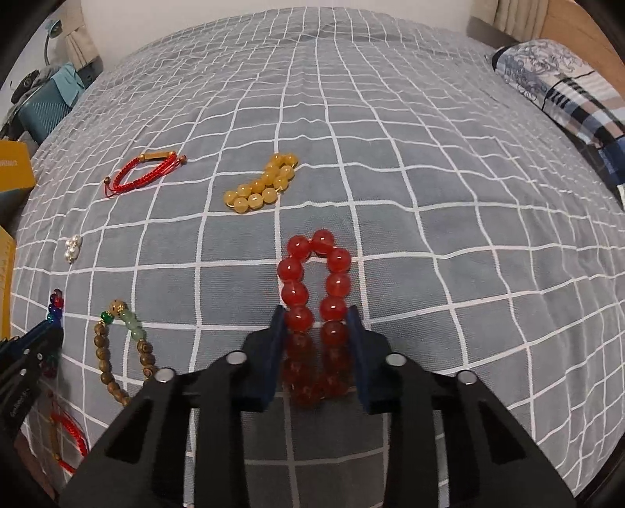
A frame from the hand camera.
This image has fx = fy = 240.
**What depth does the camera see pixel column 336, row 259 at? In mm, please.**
about 128 mm

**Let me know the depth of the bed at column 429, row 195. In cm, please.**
about 16 cm

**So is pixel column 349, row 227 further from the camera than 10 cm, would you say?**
yes

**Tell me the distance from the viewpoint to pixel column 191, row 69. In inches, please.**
about 15 in

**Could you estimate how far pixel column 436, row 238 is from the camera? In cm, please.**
about 14 cm

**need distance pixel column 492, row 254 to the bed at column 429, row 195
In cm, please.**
about 6 cm

